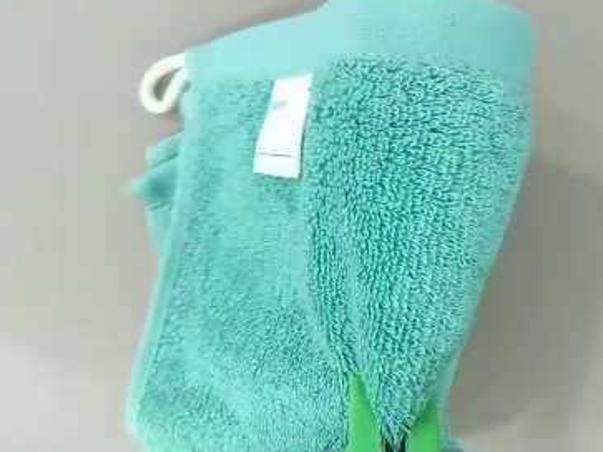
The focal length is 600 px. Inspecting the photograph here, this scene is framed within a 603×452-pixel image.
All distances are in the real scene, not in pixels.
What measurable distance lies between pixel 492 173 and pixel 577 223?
0.358ft

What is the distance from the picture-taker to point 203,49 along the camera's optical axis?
8.22 inches

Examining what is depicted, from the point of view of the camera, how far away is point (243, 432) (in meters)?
0.17

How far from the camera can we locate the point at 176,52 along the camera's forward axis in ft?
0.81

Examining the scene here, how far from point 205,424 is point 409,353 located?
0.288 feet

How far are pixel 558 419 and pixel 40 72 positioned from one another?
287 mm

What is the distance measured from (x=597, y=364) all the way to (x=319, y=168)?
0.505ft

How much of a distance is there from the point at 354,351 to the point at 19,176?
0.23 m

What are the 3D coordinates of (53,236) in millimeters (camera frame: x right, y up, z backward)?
(-125, -4, -286)

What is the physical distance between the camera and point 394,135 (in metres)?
0.12

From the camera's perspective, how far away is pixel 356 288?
13.1 centimetres

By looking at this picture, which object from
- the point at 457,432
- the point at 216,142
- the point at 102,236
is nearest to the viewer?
the point at 216,142

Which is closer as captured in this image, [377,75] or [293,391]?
[377,75]

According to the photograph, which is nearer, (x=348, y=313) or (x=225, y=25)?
(x=348, y=313)

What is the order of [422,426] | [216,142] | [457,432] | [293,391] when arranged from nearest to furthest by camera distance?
[422,426], [293,391], [216,142], [457,432]

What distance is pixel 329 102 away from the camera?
132 mm

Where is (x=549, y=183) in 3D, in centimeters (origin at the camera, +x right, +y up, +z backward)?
(9.1, 1.7, -21.0)

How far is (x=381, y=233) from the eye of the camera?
0.419ft

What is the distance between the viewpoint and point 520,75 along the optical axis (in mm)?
124

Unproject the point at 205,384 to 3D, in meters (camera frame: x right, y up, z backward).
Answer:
(-0.031, -0.049, -0.184)

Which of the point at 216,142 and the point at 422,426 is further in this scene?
the point at 216,142

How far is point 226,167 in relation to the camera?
19.4 cm
